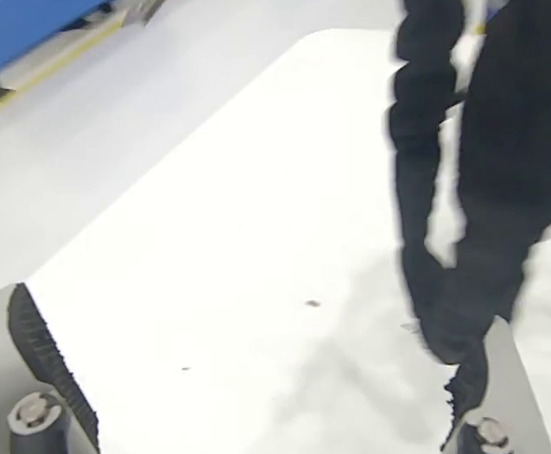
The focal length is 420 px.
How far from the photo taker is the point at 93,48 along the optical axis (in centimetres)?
289.3

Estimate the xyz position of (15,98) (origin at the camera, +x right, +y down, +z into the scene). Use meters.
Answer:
(-1.566, -0.775, 2.569)

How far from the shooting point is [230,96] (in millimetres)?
2030

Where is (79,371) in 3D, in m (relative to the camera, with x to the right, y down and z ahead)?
(-0.175, 0.126, 0.345)

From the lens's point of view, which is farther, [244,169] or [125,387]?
[244,169]

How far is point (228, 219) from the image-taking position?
46.0 cm

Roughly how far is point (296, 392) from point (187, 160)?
36.2 cm

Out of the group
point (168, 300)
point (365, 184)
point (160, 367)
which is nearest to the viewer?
point (160, 367)

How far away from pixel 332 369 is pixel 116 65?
2710 mm

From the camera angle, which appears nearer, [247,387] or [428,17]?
[428,17]

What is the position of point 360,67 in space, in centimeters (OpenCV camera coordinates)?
(12.5, -23.1, 65.0)

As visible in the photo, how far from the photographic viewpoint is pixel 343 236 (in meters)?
0.407

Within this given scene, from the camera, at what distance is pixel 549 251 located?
34.9cm

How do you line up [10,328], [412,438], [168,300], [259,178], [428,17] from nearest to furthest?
[10,328], [428,17], [412,438], [168,300], [259,178]

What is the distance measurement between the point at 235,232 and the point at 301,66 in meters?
0.368

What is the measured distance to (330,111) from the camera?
1.897 ft

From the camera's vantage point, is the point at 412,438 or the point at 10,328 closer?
the point at 10,328

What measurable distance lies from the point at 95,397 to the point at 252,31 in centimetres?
255.2

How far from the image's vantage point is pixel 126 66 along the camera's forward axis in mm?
2562

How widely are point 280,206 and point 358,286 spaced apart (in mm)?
141

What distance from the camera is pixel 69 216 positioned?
1590mm

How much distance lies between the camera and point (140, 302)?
39.4 cm

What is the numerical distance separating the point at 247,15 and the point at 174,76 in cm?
73.4
